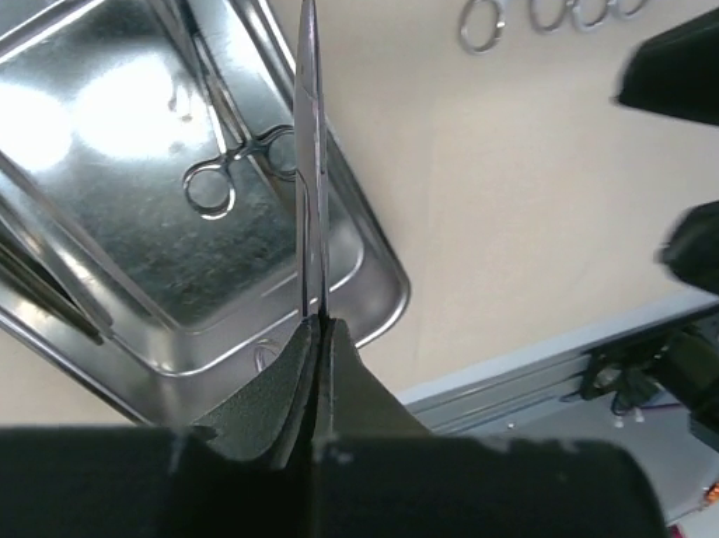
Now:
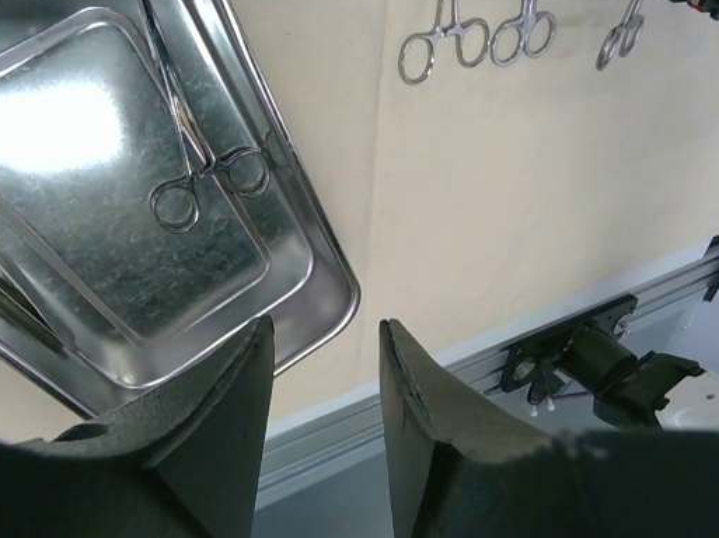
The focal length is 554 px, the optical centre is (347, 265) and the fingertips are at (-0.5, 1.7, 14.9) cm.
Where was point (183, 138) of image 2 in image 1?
[216, 116]
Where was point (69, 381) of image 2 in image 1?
[102, 368]
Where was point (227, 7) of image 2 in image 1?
out of view
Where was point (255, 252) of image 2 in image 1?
[298, 240]
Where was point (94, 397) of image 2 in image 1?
[129, 384]
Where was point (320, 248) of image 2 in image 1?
[370, 239]
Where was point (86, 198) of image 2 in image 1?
[114, 180]
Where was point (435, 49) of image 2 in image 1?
[503, 12]
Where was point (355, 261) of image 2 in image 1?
[407, 254]
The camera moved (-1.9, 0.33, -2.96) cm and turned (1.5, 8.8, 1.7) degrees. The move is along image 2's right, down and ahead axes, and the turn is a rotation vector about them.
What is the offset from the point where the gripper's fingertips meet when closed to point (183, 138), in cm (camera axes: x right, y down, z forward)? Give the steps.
Match in image 1: (216, 116)
Lens distortion: small
With the camera's turn undone = (216, 116) rotated by (-1.5, -8.8, -1.7) degrees = (119, 130)
Disparity in x = 119 - 183 = -64 px
Pixels from centre = 119 - 347 = -228 px
Depth = (focal length * move right - pixels from centre * move ahead) / disparity = (554 * (-1.9) - (-228) * (-2.96)) / (-64) = (-1052.6 - 674.88) / (-64) = -1727.48 / (-64) = 27.0 cm
Right of the camera = (x - centre x) * depth / focal length = (183 - 347) * 27.0 / 554 = -8.0 cm
Down from the camera = (y - centre y) * depth / focal length = (138 - 265) * 27.0 / 554 = -6.2 cm
From the fingertips = (right, down, depth) - fingertips = (-8.0, -6.2, 27.0) - (-0.5, 1.7, 14.9) = (-7.5, -7.9, 12.1) cm
Between the fingers? no
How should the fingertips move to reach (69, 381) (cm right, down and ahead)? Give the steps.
Match in image 1: (102, 368)
Lens distortion: small
With the camera's turn undone = (102, 368) rotated by (-1.5, -8.8, -1.7) degrees = (-6, 402)
Disparity in x = -6 - 69 = -75 px
Pixels from centre = -6 - 347 = -353 px
Depth = (focal length * move right - pixels from centre * move ahead) / disparity = (554 * (-1.9) - (-353) * (-2.96)) / (-75) = (-1052.6 - 1044.88) / (-75) = -2097.48 / (-75) = 28.0 cm
Right of the camera ≈ -14.3 cm
Down from the camera ≈ 5.9 cm
From the fingertips = (right, down, depth) - fingertips = (-14.3, 5.9, 28.0) - (-0.5, 1.7, 14.9) = (-13.8, 4.2, 13.1) cm
Between the fingers? no
